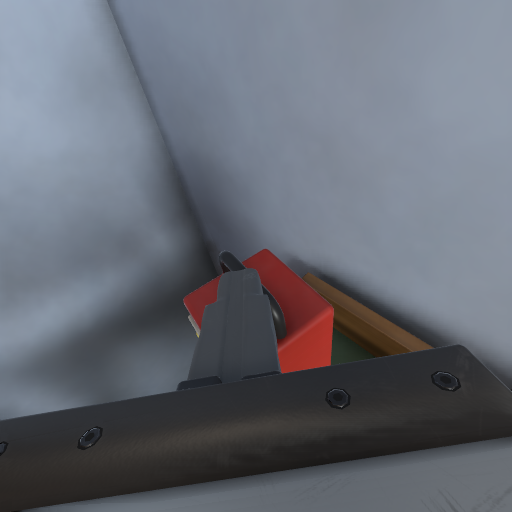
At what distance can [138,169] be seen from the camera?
0.553 m

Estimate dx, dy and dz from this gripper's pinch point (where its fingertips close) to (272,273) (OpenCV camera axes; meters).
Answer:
(0.021, -0.002, 0.085)

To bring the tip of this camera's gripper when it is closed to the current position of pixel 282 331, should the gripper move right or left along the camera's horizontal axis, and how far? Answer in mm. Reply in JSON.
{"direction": "right", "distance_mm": 25}

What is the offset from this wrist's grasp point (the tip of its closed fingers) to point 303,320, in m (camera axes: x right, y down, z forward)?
(0.042, 0.030, 0.049)

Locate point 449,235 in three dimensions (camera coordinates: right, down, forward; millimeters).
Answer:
(164, -17, 238)

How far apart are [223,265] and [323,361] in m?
0.127

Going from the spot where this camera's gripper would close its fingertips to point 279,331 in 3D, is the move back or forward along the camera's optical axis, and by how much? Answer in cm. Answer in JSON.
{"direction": "forward", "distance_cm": 3.5}

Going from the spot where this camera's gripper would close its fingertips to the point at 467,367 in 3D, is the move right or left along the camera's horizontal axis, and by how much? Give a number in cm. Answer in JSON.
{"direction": "right", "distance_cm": 4.9}

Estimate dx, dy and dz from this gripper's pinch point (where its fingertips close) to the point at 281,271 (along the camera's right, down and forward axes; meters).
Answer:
(0.029, -0.003, 0.085)

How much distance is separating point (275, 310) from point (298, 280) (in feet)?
0.187

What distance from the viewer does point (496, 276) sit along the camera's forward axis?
0.229 metres

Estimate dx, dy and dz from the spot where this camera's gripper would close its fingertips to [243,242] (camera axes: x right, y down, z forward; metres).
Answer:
(-0.018, -0.044, 0.417)

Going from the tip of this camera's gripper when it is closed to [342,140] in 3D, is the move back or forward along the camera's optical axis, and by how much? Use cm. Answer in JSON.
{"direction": "forward", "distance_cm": 10.8}

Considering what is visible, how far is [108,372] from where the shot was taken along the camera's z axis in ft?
2.404

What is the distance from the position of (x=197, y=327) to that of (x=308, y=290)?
9.4cm

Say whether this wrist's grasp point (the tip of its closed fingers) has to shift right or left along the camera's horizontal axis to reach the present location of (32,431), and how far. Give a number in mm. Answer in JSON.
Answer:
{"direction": "left", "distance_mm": 41}

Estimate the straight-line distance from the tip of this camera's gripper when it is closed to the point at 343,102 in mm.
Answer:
188

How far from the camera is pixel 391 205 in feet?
0.861

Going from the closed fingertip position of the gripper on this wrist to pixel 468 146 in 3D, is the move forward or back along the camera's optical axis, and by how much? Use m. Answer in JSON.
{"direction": "forward", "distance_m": 0.039}

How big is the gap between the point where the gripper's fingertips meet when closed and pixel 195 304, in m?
0.089
